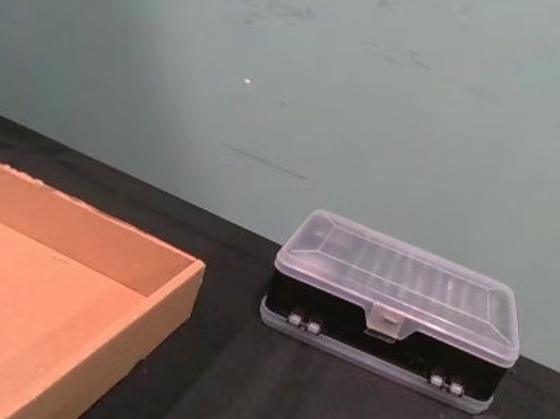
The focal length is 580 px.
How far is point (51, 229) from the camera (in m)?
0.354
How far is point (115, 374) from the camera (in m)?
0.275
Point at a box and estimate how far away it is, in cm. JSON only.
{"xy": [412, 316], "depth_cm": 33.4}
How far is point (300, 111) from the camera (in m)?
0.690
